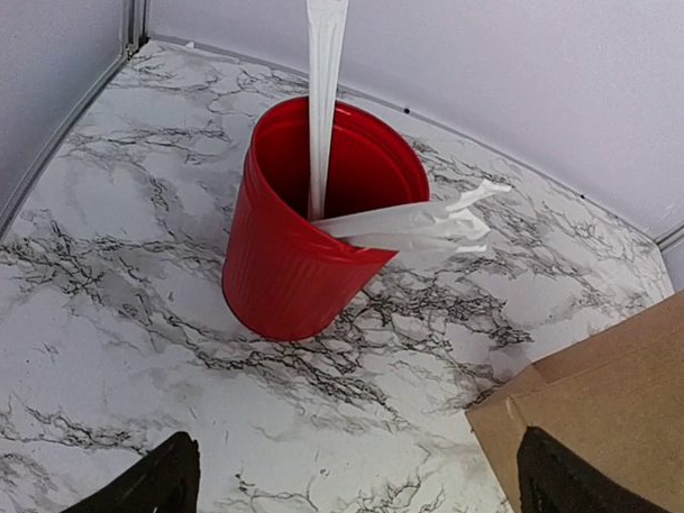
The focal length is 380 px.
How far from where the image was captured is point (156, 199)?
0.318 m

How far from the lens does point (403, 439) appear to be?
0.940 ft

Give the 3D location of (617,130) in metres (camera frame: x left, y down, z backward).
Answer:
(-0.481, -0.223, -0.520)

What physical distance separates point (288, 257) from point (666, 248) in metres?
1.002

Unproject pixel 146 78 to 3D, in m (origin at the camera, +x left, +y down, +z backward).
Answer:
(0.242, -0.219, -0.390)

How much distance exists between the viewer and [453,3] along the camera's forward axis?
0.408 meters

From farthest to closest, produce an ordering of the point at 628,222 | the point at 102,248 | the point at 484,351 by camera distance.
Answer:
the point at 628,222 > the point at 484,351 > the point at 102,248

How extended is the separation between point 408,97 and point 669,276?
0.795 meters

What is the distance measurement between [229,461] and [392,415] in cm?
13.6

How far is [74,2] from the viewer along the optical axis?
287 millimetres

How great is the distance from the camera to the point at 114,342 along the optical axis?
246 mm

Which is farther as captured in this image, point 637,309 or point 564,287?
point 637,309

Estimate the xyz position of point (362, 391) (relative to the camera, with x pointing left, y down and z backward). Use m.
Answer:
(-0.016, 0.110, -0.297)

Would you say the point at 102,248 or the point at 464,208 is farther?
the point at 102,248

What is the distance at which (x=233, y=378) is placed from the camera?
267 millimetres

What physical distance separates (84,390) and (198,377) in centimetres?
8.9

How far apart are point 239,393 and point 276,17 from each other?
46.8 centimetres

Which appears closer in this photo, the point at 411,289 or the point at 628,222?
the point at 411,289

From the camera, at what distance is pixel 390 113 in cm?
51.0

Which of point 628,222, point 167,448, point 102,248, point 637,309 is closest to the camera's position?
point 167,448

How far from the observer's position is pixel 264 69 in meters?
0.468

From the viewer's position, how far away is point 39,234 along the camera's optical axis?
26.0 cm

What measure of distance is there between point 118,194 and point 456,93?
481mm
